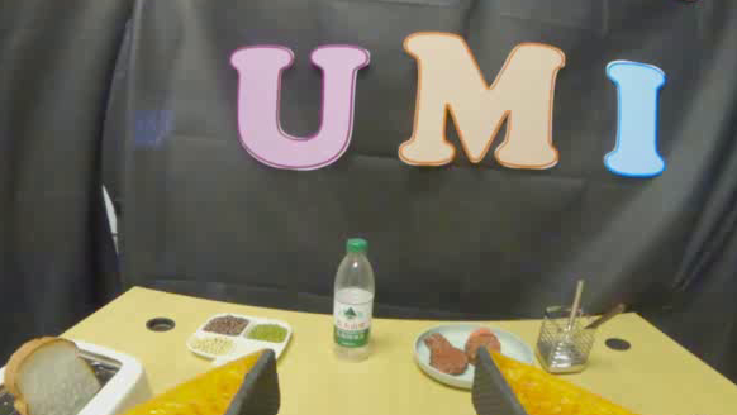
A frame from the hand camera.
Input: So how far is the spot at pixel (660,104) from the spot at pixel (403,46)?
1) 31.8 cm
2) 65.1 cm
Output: 2
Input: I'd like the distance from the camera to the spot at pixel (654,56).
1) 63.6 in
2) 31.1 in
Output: 2
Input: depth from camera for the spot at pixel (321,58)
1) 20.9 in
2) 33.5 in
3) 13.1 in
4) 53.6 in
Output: 2
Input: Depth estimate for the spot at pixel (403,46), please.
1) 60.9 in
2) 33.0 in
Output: 2
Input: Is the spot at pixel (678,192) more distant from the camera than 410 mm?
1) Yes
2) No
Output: 1
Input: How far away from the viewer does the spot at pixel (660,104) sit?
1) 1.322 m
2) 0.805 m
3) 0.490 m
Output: 2
